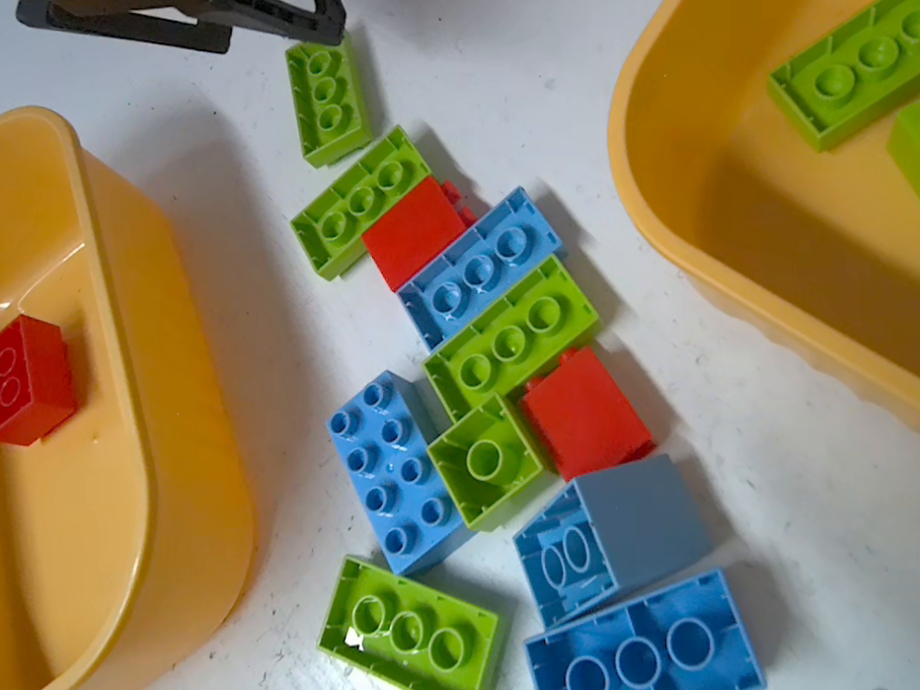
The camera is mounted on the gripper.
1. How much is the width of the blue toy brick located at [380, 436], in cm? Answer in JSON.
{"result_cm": 2.9}
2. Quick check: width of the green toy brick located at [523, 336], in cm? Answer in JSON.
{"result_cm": 3.1}
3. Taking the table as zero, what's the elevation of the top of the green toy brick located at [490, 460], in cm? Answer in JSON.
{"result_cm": 2.3}
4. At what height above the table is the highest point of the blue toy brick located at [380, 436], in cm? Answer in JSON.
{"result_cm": 2.4}
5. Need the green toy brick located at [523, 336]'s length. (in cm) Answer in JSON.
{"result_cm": 6.4}
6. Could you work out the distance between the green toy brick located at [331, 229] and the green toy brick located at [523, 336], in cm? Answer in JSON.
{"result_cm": 10.9}
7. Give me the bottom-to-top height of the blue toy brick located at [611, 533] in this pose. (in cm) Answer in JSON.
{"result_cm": 3.9}
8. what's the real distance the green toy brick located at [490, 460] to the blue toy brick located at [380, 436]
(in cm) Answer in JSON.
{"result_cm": 4.0}
